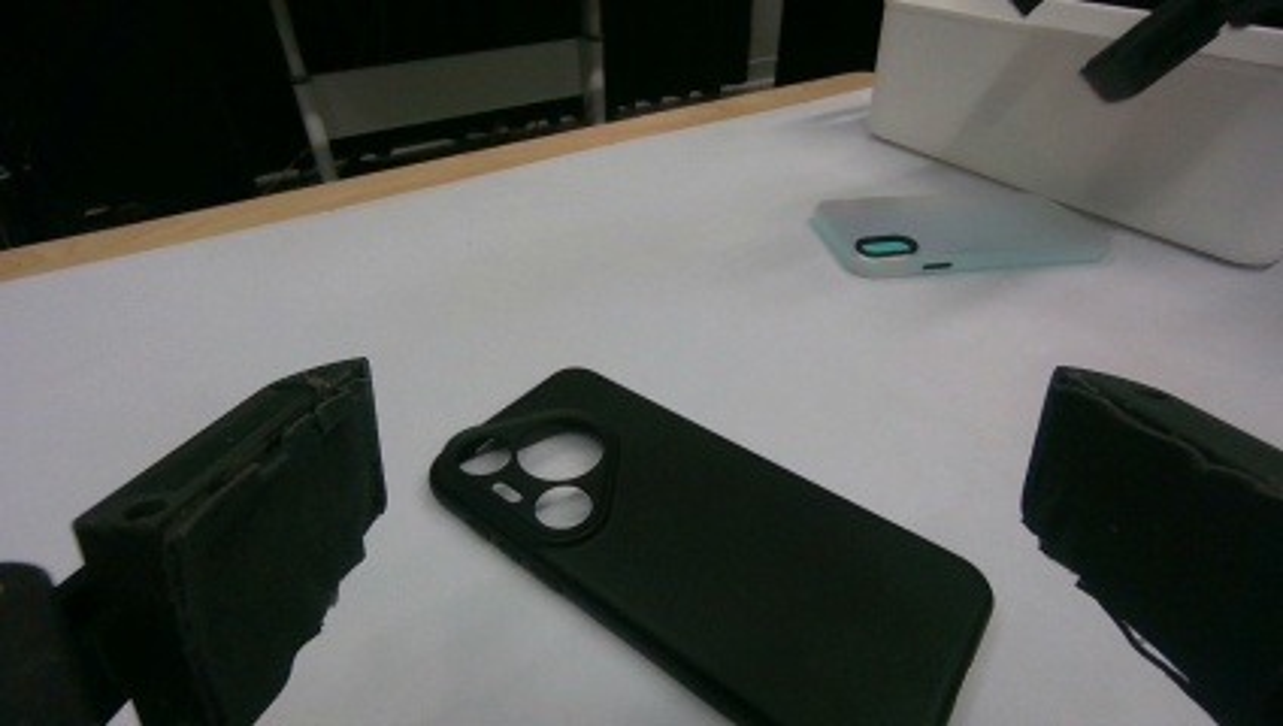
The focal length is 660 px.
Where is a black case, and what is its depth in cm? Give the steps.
Location: (727, 570)
Opposite edges: (451, 440), (957, 693)
Apparent size = sqrt((957 - 451)^2 + (693 - 440)^2) = 566 px
Real size ≈ 16.3 cm
Distance from the camera = focal length * real size / apparent size = 660 * 16.3 / 566 = 19.0 cm
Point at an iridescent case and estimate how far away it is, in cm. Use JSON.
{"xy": [969, 237], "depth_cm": 36.5}
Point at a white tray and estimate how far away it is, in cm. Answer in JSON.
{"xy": [1090, 116], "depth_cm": 36.5}
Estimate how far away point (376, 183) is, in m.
0.46
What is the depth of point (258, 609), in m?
0.07
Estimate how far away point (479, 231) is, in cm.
36.8
